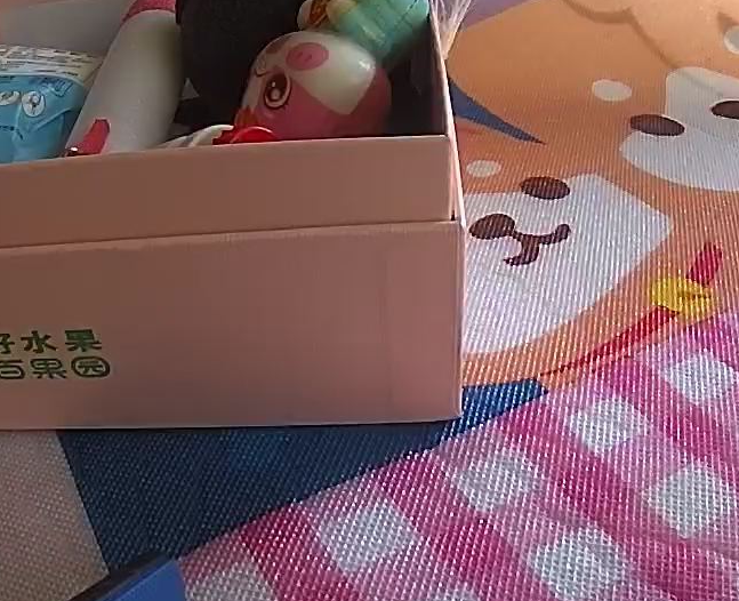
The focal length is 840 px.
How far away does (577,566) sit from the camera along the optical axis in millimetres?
158

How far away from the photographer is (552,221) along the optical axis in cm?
26.6

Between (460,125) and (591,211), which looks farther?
(460,125)

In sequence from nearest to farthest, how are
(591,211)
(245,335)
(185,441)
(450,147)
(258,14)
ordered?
(450,147) → (245,335) → (185,441) → (258,14) → (591,211)

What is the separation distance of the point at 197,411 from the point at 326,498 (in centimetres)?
3.7

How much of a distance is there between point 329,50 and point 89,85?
0.11 metres

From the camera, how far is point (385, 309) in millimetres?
166

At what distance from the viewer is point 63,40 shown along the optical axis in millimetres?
331

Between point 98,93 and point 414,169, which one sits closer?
point 414,169

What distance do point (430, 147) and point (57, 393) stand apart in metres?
0.10

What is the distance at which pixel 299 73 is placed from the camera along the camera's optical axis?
210 mm

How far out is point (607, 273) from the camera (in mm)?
240

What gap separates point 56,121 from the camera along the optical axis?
26.1cm

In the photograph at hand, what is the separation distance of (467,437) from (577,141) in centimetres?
16.3

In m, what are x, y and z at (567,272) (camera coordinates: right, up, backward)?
(0.057, 0.008, -0.241)

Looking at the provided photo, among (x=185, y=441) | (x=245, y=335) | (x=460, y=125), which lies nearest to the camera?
(x=245, y=335)

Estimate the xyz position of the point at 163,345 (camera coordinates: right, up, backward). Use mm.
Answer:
(-43, -9, -176)

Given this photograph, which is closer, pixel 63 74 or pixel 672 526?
pixel 672 526

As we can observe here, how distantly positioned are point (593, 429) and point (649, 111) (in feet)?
0.64

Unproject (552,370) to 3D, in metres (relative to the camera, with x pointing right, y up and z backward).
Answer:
(0.045, -0.017, -0.206)

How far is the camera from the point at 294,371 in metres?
0.18

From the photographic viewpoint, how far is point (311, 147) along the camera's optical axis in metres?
0.14

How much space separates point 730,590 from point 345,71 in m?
0.15
